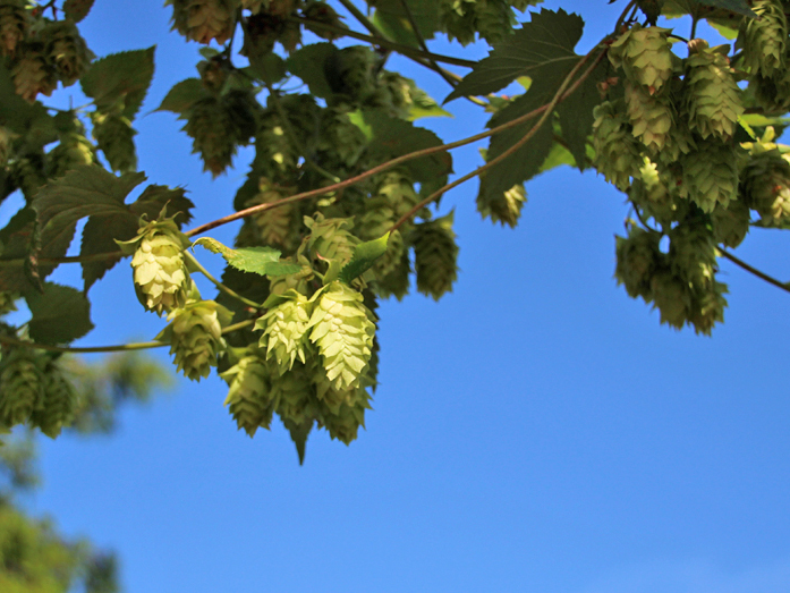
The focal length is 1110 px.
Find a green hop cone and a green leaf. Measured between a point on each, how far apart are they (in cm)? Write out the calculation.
Green hop cone: at (342, 333), depth ≈ 37.0 cm
Green leaf: at (526, 54), depth ≈ 46.0 cm
Offset in the image plane ≈ 13.3 cm
Depth offset = 46.0 - 37.0 = 9.0 cm
Straight-line distance = √(offset in the image plane² + depth offset²) = √(13.3² + 9.0²) = 16.1 cm
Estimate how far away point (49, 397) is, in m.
0.60
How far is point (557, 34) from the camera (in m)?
0.45
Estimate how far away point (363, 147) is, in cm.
54.6
